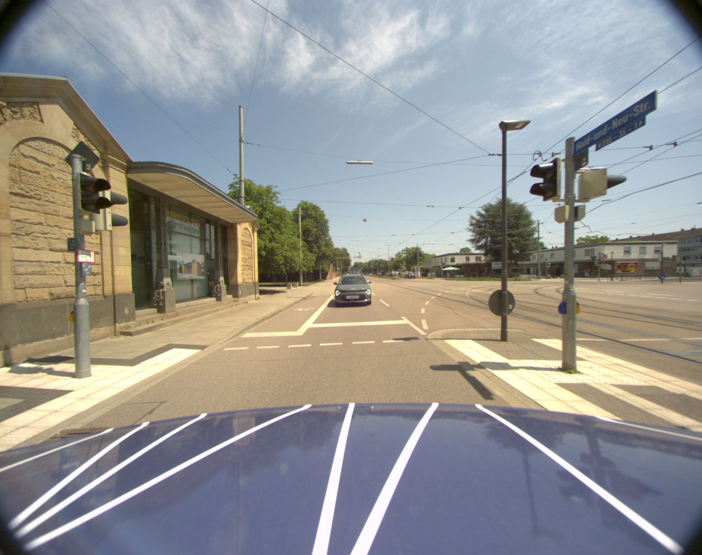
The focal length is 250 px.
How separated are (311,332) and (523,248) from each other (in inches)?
2543

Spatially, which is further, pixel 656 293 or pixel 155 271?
pixel 656 293

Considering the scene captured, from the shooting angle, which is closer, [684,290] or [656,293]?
[656,293]

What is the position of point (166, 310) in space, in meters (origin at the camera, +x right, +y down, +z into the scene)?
(-5.81, 0.94, 7.71)

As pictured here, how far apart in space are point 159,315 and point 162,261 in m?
1.67

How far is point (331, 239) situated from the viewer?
45594 mm

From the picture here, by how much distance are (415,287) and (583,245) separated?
174ft

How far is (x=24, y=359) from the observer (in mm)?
4344

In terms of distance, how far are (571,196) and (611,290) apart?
21.4 metres

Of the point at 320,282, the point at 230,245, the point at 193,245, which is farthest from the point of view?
the point at 320,282

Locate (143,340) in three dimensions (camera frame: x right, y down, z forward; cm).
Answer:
(-533, 153, 629)

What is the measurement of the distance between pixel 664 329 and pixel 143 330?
45.9 feet

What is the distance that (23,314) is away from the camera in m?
4.36

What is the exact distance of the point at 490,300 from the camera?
5.34m

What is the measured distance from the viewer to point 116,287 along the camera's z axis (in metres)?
6.05

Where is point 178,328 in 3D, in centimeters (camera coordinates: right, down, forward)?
(-540, 148, 765)

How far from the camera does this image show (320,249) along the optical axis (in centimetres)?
4285

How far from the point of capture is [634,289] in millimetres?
18928

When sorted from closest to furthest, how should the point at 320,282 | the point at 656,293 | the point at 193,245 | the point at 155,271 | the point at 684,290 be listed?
1. the point at 155,271
2. the point at 193,245
3. the point at 656,293
4. the point at 684,290
5. the point at 320,282

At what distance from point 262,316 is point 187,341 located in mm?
3702

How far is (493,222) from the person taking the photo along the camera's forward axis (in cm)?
5567

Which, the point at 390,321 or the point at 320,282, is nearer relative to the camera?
the point at 390,321

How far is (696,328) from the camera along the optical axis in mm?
6536
